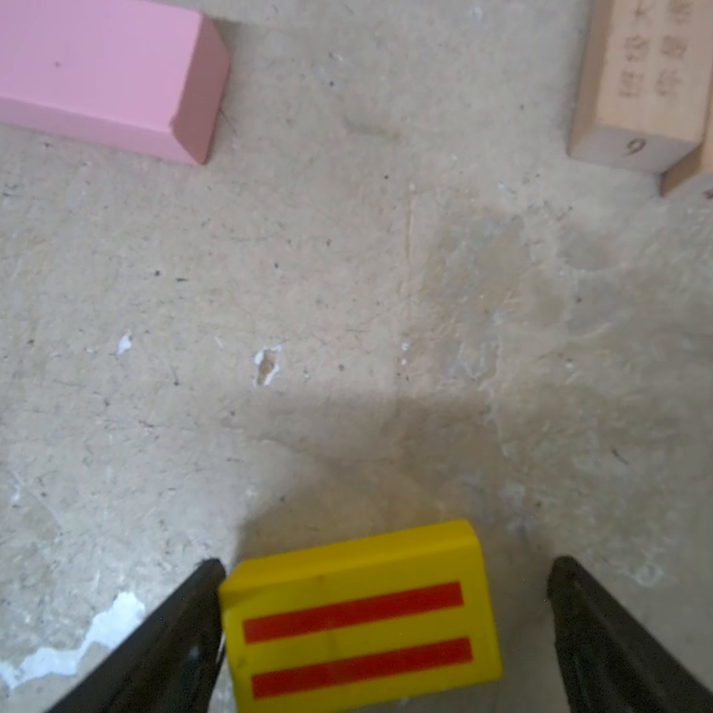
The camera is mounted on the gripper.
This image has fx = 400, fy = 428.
The pink block at column 112, row 72 is, relative to the gripper in this image, on the left.
With the striped yellow block at column 358, row 622 as the reference, the pink block at column 112, row 72 lies to the left in the picture.
The striped yellow block at column 358, row 622 is the target; the vertical direction the pink block at column 112, row 72 needs to travel in the image is down.
